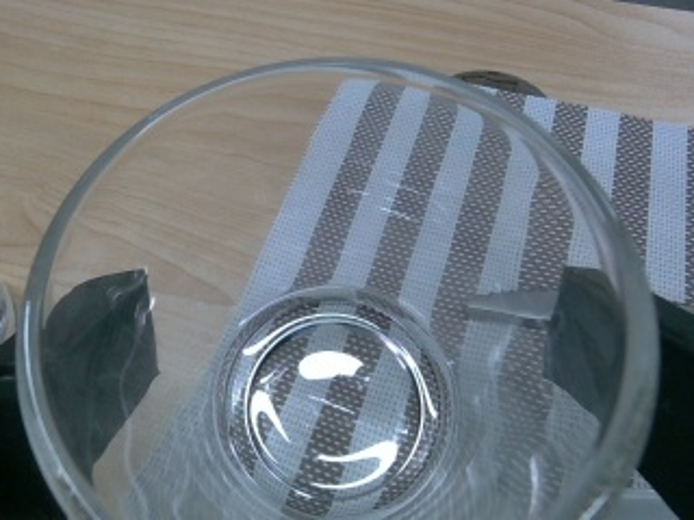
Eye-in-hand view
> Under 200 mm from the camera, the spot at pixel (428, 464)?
yes
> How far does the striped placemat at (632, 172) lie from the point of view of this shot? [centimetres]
17.1 cm
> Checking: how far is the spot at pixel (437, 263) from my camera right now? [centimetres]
15.3 cm
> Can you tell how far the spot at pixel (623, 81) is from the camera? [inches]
7.6 in
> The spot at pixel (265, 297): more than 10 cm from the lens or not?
yes
